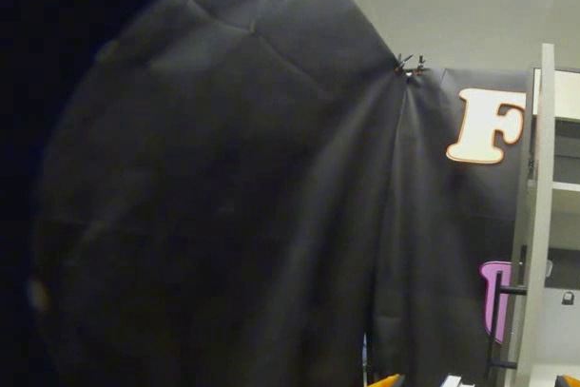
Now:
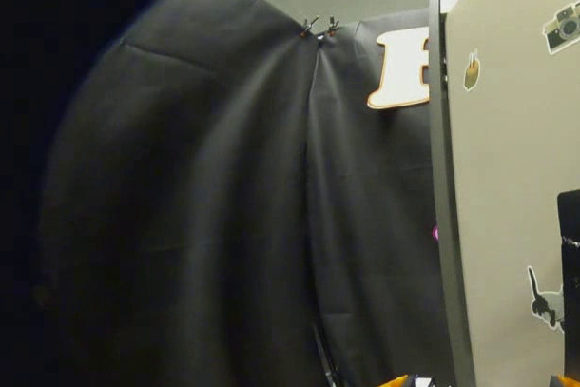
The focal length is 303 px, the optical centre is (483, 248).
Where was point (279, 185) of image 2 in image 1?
[365, 206]
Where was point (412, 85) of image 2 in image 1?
[485, 146]
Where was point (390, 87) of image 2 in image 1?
[466, 144]
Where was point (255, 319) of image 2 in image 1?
[328, 310]
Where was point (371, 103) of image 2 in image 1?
[449, 154]
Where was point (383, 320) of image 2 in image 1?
[422, 329]
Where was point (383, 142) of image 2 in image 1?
[452, 188]
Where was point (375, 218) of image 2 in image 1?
[435, 247]
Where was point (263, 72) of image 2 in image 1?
[366, 105]
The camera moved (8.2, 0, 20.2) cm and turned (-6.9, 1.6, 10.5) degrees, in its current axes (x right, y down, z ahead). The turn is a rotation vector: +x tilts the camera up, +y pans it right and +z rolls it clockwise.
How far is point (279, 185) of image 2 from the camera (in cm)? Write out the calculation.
Same point in image 1: (365, 206)
Lens distortion: too large to triangulate
Depth by eye ≈ 55.2 cm
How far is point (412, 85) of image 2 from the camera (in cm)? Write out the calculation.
Same point in image 1: (485, 146)
Lens distortion: too large to triangulate
Depth by eye ≈ 63.8 cm
